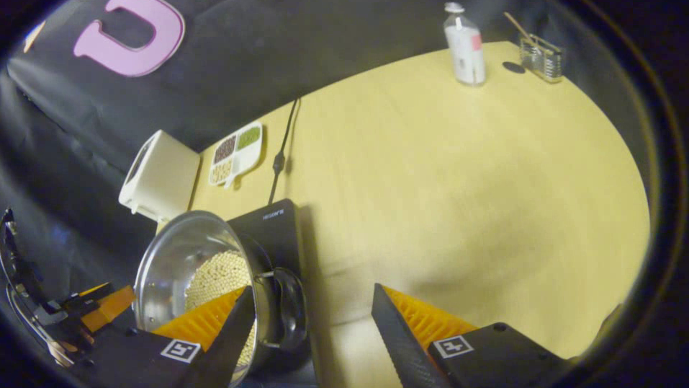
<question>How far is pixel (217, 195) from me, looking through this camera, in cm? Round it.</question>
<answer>47 centimeters.</answer>
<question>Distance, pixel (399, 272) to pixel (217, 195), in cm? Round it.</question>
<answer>43 centimeters.</answer>
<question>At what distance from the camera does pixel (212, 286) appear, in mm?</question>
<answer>276 millimeters.</answer>
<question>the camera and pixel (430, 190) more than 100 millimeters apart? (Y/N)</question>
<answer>Y.</answer>
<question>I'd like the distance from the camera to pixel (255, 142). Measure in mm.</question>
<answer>481 millimeters.</answer>
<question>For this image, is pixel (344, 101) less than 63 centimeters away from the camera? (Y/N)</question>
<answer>Y.</answer>
